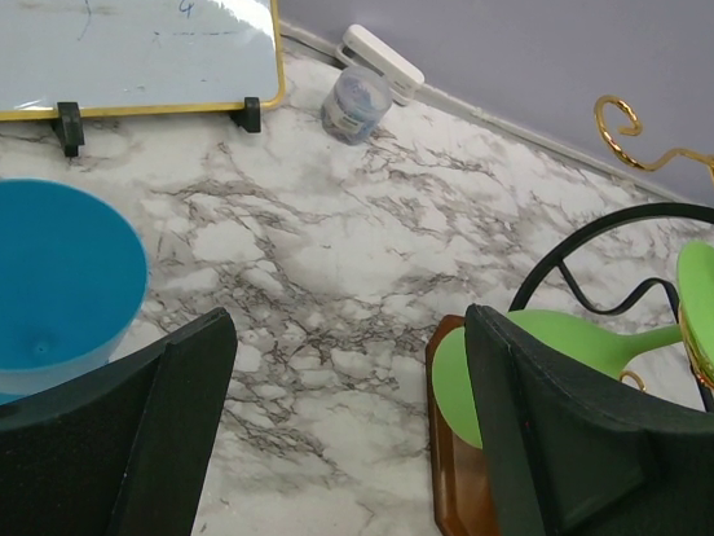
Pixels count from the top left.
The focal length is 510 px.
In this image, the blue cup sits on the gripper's left.
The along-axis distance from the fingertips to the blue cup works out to 7.7 centimetres.
